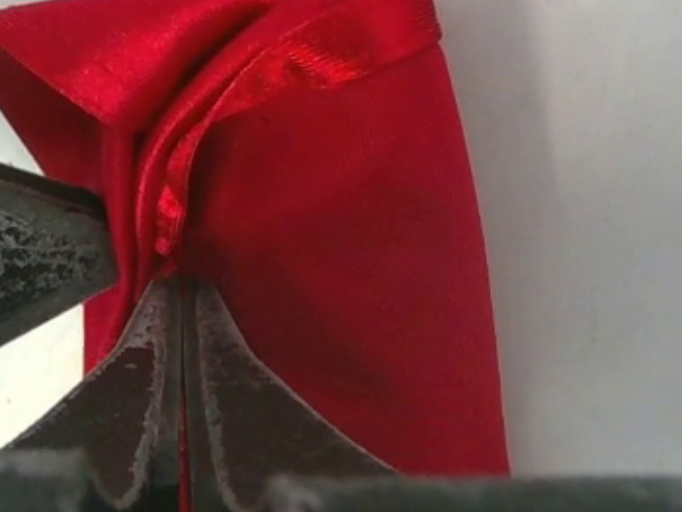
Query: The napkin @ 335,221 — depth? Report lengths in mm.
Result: The napkin @ 335,221 sits about 122 mm away.
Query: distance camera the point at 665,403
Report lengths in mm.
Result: Around 121 mm.
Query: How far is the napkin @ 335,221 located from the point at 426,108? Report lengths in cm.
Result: Estimated: 2.0 cm.
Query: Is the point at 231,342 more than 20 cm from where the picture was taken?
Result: No
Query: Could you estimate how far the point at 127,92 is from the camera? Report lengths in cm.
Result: I'd estimate 12.2 cm.
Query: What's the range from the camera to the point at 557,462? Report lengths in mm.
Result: The camera is 130 mm from the point at 557,462.
